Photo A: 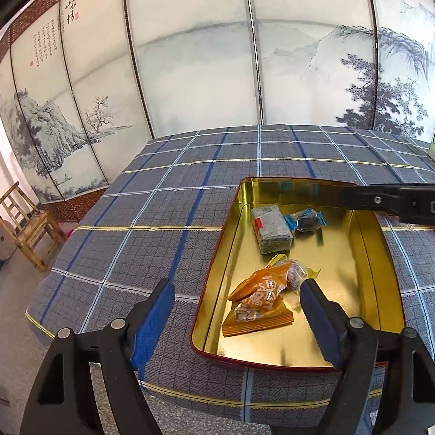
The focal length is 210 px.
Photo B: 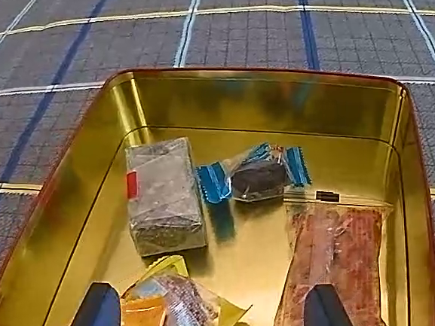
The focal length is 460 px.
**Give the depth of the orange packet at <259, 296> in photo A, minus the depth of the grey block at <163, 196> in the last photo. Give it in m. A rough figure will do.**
-0.06

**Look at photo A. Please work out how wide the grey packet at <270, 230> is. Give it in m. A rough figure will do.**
0.04

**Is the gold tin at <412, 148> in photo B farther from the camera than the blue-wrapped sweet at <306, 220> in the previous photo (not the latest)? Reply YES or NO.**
NO

